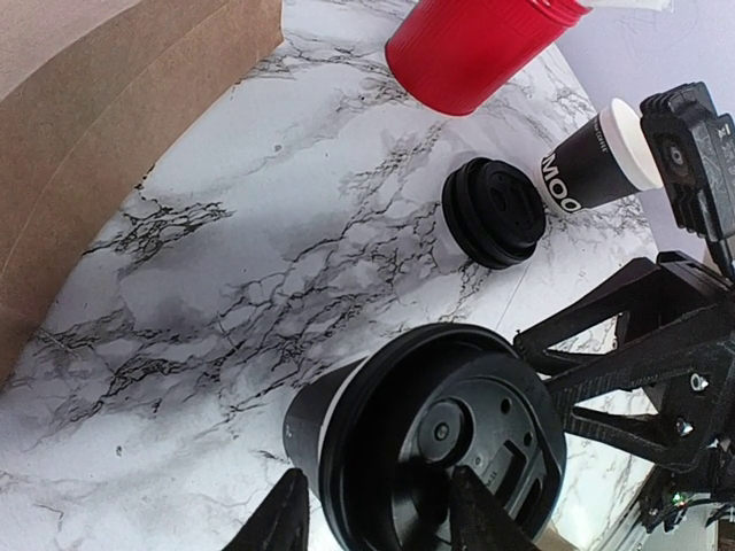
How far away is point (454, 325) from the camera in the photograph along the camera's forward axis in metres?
0.114

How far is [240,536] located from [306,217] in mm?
193

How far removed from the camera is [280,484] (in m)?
0.081

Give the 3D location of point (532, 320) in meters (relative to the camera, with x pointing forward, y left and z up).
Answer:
(0.301, -0.130, -0.031)

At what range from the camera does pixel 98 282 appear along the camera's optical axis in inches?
6.61

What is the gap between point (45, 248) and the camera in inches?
5.03

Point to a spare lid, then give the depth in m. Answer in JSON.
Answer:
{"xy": [496, 212], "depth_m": 0.259}

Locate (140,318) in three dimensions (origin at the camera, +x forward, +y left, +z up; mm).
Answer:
(175, 121, -18)

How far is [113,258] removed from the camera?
0.572ft

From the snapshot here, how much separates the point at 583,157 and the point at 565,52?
447mm

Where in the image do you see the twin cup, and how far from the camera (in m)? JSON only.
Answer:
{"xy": [592, 167], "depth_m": 0.288}

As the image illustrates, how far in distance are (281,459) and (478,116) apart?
33.0 cm

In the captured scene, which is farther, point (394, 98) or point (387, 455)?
point (394, 98)

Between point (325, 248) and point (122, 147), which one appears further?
point (325, 248)

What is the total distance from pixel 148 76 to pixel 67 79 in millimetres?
72

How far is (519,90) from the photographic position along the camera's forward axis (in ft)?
1.296

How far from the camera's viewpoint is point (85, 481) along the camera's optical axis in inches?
5.50

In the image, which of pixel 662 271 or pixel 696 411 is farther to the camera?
pixel 662 271

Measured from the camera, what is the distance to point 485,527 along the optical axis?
6.3 centimetres
